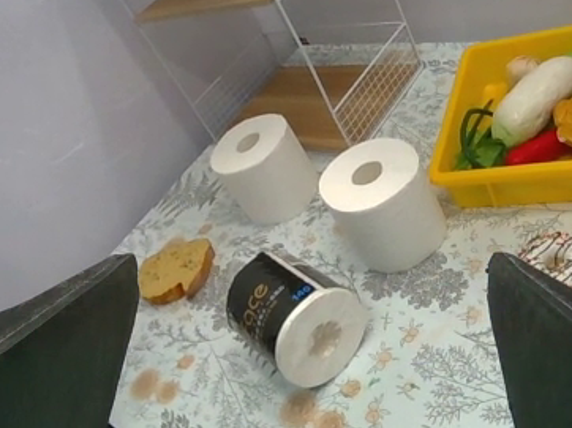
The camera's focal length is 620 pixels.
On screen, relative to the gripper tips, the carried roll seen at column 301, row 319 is lower.
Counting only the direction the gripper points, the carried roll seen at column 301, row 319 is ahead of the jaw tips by 18.7 centimetres.
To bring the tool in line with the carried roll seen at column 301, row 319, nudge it left.
